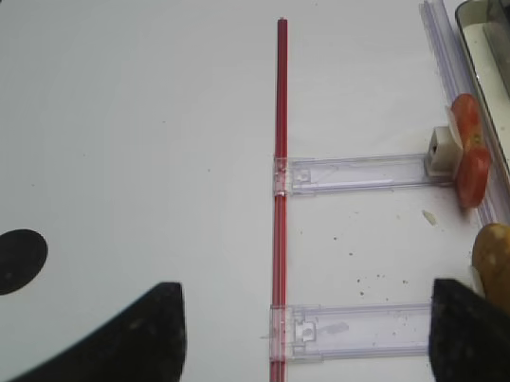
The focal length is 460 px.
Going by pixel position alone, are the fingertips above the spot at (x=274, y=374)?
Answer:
yes
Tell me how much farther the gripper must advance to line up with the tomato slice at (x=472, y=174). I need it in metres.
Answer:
0.223 metres
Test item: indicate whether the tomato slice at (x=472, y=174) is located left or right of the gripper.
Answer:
right
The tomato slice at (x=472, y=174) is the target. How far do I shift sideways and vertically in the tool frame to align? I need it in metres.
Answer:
right 0.125 metres and down 0.033 metres
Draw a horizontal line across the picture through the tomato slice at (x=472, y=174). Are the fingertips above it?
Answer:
no
